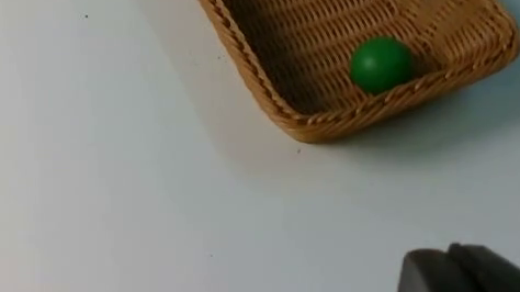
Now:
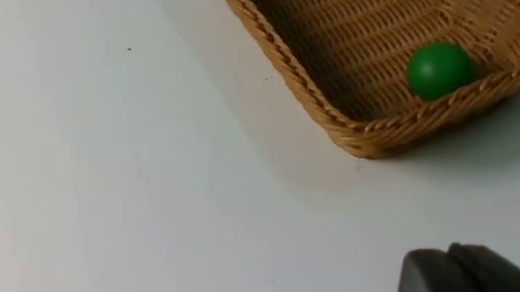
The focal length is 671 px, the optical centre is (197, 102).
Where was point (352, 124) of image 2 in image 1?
[297, 116]
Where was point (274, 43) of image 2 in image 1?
[230, 28]
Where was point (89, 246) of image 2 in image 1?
[41, 213]
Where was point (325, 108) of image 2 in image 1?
[272, 98]
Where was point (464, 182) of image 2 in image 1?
[393, 170]
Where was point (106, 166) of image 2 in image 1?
[60, 135]
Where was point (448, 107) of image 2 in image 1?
[384, 103]
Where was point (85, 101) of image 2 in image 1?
[41, 67]
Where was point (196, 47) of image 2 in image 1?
[154, 19]
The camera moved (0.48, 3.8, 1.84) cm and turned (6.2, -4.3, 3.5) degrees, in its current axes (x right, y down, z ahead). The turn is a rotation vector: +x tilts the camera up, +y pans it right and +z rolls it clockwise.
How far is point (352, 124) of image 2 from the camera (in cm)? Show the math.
In image 1: (297, 116)
Lens distortion: small
Corrected for the turn = (297, 116) rotated by (-6.2, 4.3, -3.5) degrees = (353, 182)
Shift in y = 182 - 124 = 58 px
Pixels from centre = 182 - 102 = 80 px
Depth = (focal length × move down - pixels from centre × move ahead) / shift = (671 × 3.8 - 80 × 1.84) / 58 = (2549.8 - 147.2) / 58 = 2402.6 / 58 = 41.4 cm
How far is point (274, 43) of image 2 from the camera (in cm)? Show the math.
In image 1: (230, 28)
Lens distortion: small
Corrected for the turn = (230, 28) rotated by (-6.2, 4.3, -3.5) degrees = (278, 97)
Shift in y = 97 - 43 = 54 px
Pixels from centre = 97 - 102 = -5 px
Depth = (focal length × move down - pixels from centre × move ahead) / shift = (671 × 3.8 - (-5) × 1.84) / 54 = (2549.8 - (-9.2)) / 54 = 2559 / 54 = 47.4 cm
